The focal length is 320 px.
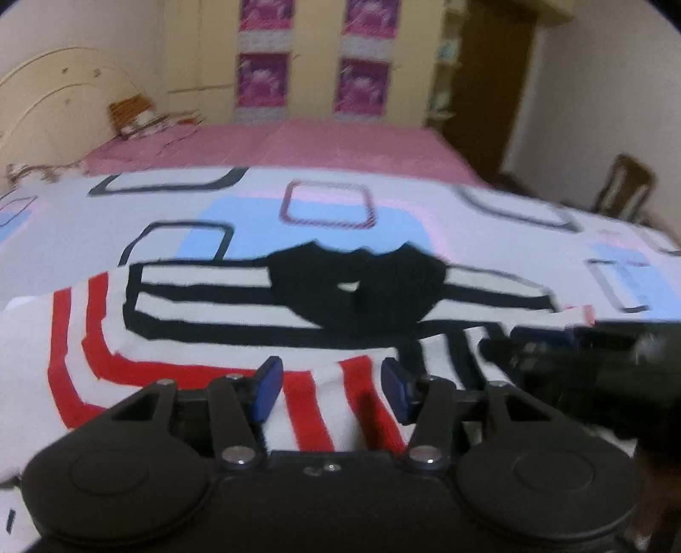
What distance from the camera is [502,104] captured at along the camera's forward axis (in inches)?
94.60

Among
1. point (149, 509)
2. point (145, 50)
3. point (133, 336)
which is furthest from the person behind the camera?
point (145, 50)

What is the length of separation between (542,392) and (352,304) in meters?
0.151

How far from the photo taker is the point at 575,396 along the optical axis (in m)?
0.109

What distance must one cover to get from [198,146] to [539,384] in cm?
162.0

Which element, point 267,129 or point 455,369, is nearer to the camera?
point 455,369

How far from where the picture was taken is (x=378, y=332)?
0.729 feet

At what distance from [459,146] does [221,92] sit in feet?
7.249

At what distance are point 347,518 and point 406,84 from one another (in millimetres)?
2561

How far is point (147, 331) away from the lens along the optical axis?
0.193m

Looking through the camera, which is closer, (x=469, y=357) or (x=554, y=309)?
(x=469, y=357)

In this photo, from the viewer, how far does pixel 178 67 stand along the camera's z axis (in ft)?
5.561

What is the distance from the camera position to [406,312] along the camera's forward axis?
0.787 ft

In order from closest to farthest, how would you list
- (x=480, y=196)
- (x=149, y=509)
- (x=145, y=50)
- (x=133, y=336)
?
1. (x=149, y=509)
2. (x=133, y=336)
3. (x=480, y=196)
4. (x=145, y=50)

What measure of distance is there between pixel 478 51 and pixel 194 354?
10.529 feet

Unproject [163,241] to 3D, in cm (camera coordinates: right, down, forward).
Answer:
(-17.4, -4.9, 28.3)

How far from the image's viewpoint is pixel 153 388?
8.7 centimetres

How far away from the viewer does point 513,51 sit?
79.24 inches

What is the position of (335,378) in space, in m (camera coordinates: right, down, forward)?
(0.000, 0.052, 0.182)

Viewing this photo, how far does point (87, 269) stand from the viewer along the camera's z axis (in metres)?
0.238

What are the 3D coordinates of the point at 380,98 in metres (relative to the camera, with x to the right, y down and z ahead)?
(0.339, -1.440, 2.050)

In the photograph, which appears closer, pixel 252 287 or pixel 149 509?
pixel 149 509

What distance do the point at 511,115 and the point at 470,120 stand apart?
50.7 centimetres
